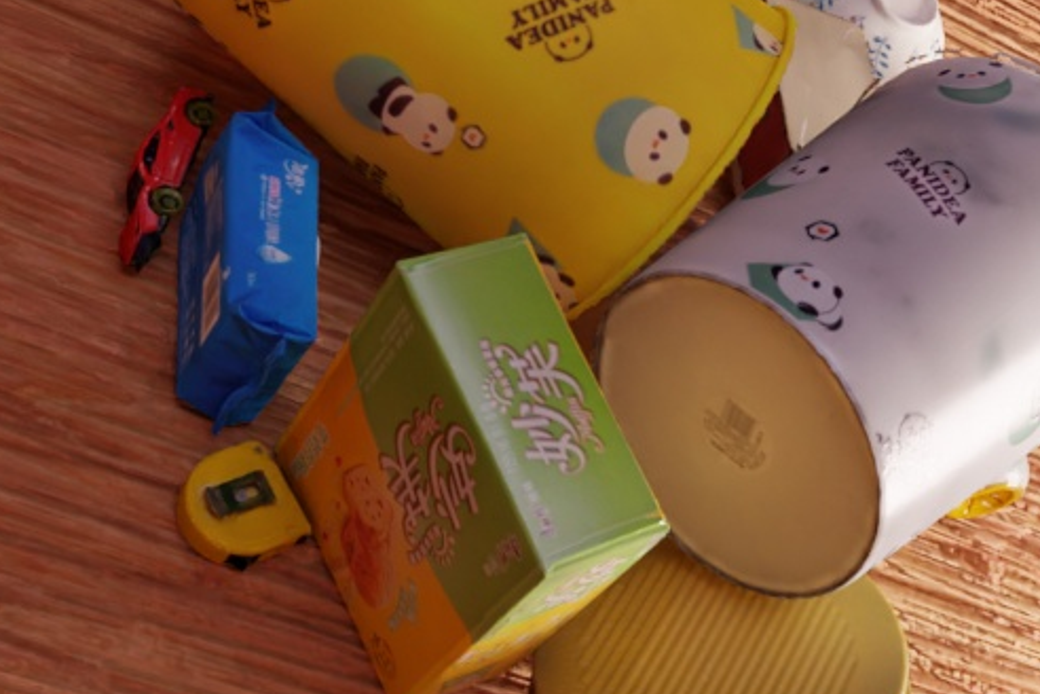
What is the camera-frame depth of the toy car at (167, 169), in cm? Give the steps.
Edge pixels: (194, 89), (126, 270)
Physical span parallel to the image plane ≈ 10.0 cm
Span in pixels = √((194 − 126)² + (270 − 89)²) = 193 px
Focal length ≈ 1940 px
Depth = focal length × physical span ÷ span in pixels = 1940 × 10.0 ÷ 193 = 100.5 cm
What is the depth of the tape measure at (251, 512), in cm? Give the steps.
Edge pixels: (181, 535), (287, 481)
Physical span parallel to the image plane ≈ 5.9 cm
Span in pixels = √((287 − 181)² + (535 − 481)²) = 119 px
Depth = focal length × physical span ÷ span in pixels = 1940 × 5.9 ÷ 119 = 96.2 cm
